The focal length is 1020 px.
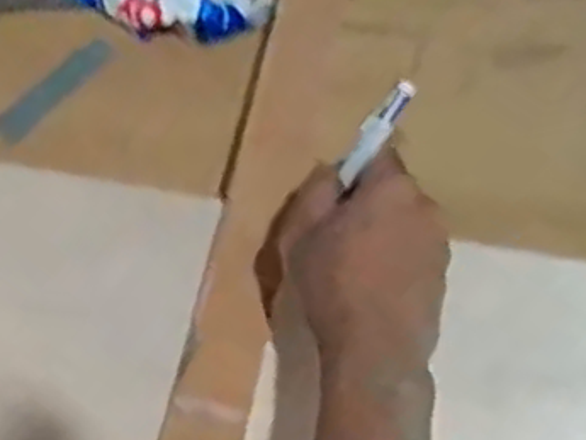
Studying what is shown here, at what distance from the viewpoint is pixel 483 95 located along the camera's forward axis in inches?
30.14

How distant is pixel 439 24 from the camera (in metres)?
0.792

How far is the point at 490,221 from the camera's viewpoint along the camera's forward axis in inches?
27.46

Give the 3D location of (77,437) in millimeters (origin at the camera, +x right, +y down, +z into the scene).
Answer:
(-116, 116, 526)

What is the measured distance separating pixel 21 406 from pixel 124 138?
0.918ft

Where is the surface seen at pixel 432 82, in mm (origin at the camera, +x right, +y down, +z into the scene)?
(96, -96, 765)

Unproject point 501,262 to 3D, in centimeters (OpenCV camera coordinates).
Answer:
(12.9, 2.9, 67.1)

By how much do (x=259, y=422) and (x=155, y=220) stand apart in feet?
0.475

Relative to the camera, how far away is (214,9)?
778 mm

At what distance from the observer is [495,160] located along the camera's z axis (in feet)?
2.397

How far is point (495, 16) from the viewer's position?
2.648 feet

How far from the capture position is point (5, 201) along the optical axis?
62.4cm

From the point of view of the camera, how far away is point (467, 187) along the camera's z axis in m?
0.712

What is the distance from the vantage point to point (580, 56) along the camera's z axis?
31.54 inches

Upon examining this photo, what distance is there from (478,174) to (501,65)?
10.6cm
